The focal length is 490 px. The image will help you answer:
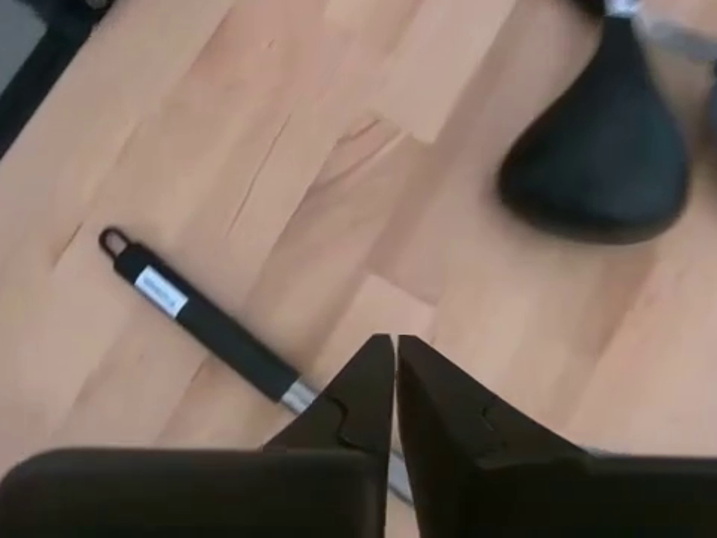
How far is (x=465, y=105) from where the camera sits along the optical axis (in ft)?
0.90

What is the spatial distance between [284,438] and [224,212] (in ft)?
0.70

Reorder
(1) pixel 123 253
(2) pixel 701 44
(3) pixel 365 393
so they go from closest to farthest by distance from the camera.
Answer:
1. (3) pixel 365 393
2. (1) pixel 123 253
3. (2) pixel 701 44

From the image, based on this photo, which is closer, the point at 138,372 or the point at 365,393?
the point at 365,393

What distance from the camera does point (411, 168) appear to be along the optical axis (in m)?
0.27

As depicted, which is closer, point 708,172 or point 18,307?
point 18,307

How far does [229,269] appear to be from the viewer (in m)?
0.26

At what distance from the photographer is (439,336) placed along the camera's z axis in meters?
0.26

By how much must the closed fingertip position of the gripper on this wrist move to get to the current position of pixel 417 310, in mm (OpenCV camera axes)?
(22, 3, 152)

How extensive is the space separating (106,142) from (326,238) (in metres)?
0.13

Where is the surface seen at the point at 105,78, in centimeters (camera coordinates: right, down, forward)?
(-13.9, -10.4, 26.3)

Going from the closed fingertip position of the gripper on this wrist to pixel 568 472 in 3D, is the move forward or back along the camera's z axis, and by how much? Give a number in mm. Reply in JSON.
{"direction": "back", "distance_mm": 72}

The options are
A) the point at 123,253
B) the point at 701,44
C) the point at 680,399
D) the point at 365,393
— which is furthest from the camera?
the point at 701,44

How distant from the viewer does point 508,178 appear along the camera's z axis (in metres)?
0.25

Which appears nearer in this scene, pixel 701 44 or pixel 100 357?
pixel 100 357

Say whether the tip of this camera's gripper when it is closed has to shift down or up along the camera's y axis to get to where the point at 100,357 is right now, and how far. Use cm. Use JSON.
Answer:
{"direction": "down", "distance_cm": 2.6}

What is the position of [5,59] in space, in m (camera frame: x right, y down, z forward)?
(-0.192, -0.114, 0.259)

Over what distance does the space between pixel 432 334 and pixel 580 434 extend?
0.10 meters

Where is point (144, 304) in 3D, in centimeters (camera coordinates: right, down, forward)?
(-11.2, 1.8, 25.1)

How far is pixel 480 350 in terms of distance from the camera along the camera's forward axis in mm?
260

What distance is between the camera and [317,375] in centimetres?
25.3

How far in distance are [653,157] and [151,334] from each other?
26.6 cm

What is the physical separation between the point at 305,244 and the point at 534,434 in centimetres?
20.7

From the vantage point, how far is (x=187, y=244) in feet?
0.84

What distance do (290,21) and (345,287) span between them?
15.4 cm

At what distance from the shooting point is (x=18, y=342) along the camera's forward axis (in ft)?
0.80

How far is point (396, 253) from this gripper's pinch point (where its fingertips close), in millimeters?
157
